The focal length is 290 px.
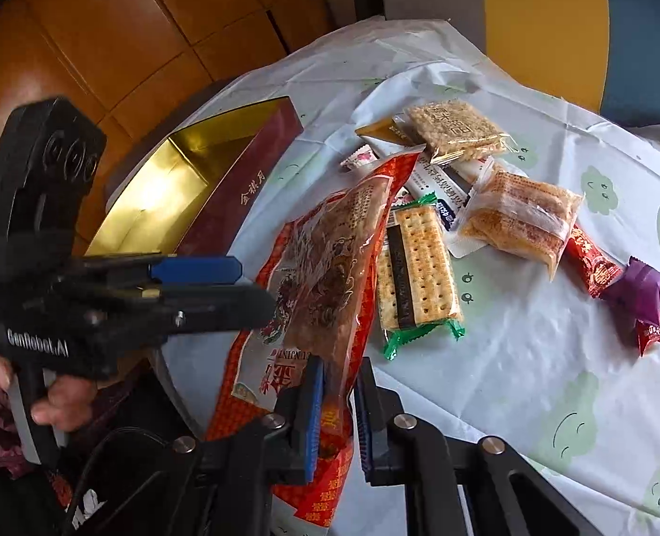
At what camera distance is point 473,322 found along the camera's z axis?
0.16 m

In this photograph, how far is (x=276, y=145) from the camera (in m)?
0.29

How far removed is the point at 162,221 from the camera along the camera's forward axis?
35.1 centimetres

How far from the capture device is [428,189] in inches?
8.10

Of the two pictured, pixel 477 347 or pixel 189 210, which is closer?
pixel 477 347

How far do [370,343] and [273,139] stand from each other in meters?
0.23

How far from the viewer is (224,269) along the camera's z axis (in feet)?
0.56

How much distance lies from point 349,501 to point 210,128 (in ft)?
1.52

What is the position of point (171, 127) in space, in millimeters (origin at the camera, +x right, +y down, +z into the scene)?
(-441, -396, 655)

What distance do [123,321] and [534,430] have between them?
19.3 cm

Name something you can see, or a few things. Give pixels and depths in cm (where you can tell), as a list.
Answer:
- gold-lined box (174,183): 40.3 cm
- purple candy (636,288)

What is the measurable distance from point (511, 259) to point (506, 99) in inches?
8.72

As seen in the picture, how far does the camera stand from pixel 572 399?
111 millimetres

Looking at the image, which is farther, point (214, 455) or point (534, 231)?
point (534, 231)

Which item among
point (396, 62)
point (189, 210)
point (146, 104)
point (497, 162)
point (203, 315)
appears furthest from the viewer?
point (146, 104)

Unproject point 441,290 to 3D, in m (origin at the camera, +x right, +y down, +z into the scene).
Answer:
(0.060, 0.011, 0.148)

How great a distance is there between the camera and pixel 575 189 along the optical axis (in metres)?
0.18

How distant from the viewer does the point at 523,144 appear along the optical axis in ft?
0.71
